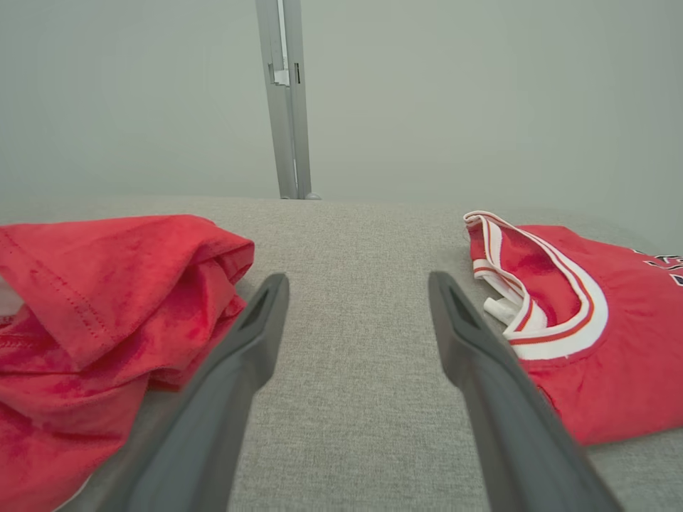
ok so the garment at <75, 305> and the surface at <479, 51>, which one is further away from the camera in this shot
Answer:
surface at <479, 51>
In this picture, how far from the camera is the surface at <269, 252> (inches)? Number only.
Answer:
12.9
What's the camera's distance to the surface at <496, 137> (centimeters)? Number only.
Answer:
63.8
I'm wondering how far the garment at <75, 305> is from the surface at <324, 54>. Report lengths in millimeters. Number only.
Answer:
572
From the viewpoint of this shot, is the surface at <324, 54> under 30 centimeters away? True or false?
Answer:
false
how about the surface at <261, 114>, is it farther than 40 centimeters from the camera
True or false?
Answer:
true
